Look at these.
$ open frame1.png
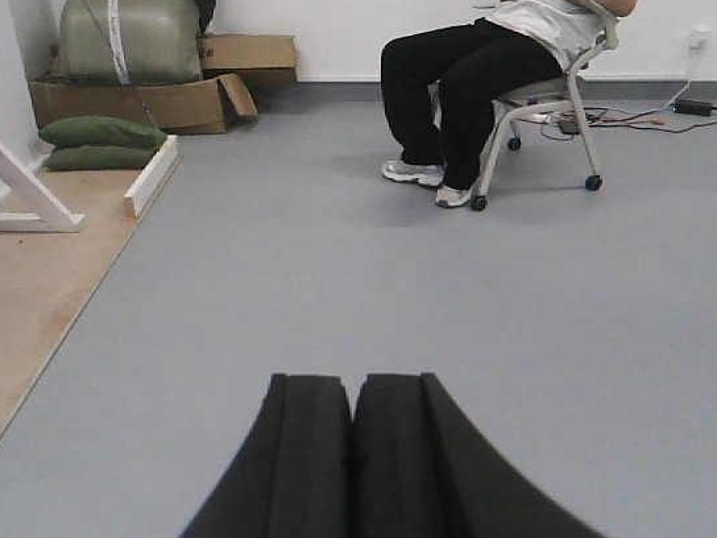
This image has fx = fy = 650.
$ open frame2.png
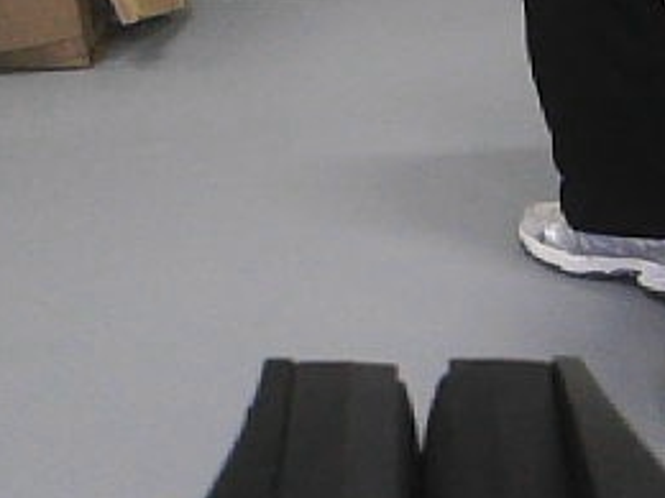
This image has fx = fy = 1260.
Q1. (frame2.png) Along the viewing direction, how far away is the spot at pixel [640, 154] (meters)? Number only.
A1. 1.55

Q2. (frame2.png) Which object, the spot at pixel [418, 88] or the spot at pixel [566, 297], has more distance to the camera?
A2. spot at pixel [418, 88]

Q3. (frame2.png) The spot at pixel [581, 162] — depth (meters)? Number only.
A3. 1.59

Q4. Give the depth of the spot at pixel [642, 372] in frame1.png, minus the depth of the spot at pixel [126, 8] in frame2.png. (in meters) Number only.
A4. -0.60

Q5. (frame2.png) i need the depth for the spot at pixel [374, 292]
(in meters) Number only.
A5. 1.65

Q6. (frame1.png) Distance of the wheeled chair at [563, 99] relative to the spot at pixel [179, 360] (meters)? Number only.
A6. 1.57

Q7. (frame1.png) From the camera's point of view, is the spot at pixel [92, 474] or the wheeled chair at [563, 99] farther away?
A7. wheeled chair at [563, 99]

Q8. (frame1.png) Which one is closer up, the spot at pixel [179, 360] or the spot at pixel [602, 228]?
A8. spot at pixel [179, 360]

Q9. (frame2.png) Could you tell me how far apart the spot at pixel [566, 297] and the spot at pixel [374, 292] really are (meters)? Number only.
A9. 0.25

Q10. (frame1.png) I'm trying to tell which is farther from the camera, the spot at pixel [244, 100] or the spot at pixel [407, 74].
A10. spot at pixel [244, 100]

